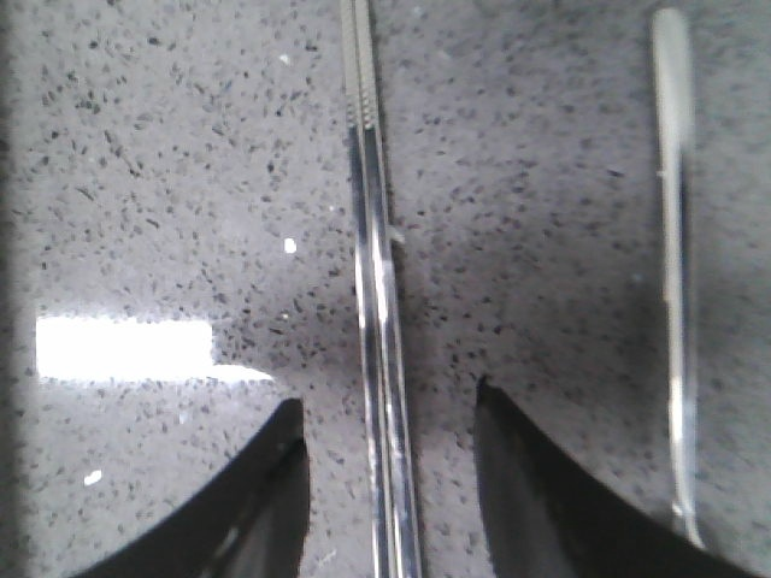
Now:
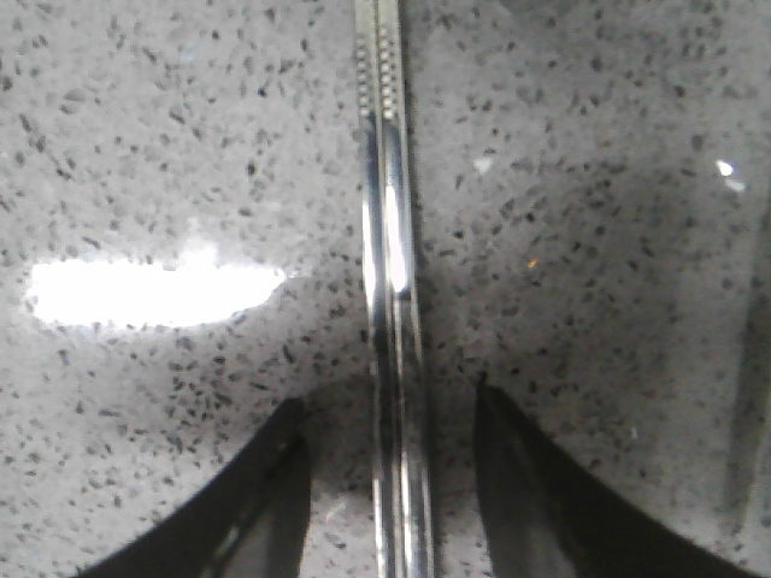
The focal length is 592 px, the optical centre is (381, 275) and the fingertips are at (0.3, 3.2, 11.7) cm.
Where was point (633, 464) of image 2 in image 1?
[560, 387]
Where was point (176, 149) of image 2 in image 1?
[217, 154]
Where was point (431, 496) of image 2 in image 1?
[409, 416]
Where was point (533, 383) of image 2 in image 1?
[480, 324]
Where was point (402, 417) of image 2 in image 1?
[384, 358]
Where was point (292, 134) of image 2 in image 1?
[300, 142]
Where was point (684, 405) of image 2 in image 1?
[594, 339]
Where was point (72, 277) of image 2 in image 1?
[137, 249]
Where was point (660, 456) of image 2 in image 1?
[580, 380]
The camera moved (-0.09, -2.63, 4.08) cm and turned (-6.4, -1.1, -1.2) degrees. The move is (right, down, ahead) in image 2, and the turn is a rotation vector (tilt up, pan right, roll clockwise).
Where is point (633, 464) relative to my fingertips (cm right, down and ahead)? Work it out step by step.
In image 1: (560, 387)
Lens distortion: small
With the camera's turn undone = (560, 387) rotated by (6.4, 1.1, 1.2) degrees = (568, 324)
Shift in y = 324 − 464 = -140 px
Pixels from centre = 324 − 275 = 49 px
Depth = (focal length × move down − pixels from centre × move ahead) ÷ shift = (592 × (-2.63) − 49 × 4.08) ÷ (-140) = (-1556.96 − 199.92) ÷ (-140) = -1756.88 ÷ (-140) = 12.5 cm
Right of the camera = (x − centre x) × depth ÷ focal length = (633 − 381) × 12.5 ÷ 592 = 5.3 cm
Down from the camera = (y − centre y) × depth ÷ focal length = (464 − 275) × 12.5 ÷ 592 = 4.0 cm
From the fingertips = (right, down, depth) − fingertips = (5.3, 4.0, 12.5) − (0.3, 3.2, 11.7) = (5.0, 0.8, 0.8) cm
Would the fingertips close on that exact spot? maybe
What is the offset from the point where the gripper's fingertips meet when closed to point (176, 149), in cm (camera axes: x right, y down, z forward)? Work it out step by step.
In image 1: (217, 154)
Lens distortion: small
With the camera's turn undone = (217, 154) rotated by (6.4, 1.1, 1.2) degrees = (228, 81)
Shift in y = 81 − 149 = -68 px
Pixels from centre = 81 − 275 = -194 px
Depth = (focal length × move down − pixels from centre × move ahead) ÷ shift = (592 × (-2.63) − (-194) × 4.08) ÷ (-68) = (-1556.96 − (-791.52)) ÷ (-68) = -765.44 ÷ (-68) = 11.3 cm
Right of the camera = (x − centre x) × depth ÷ focal length = (176 − 381) × 11.3 ÷ 592 = -3.9 cm
Down from the camera = (y − centre y) × depth ÷ focal length = (149 − 275) × 11.3 ÷ 592 = -2.4 cm
From the fingertips = (right, down, depth) − fingertips = (-3.9, -2.4, 11.3) − (0.3, 3.2, 11.7) = (-4.2, -5.6, -0.4) cm
Would the fingertips close on that exact spot? no
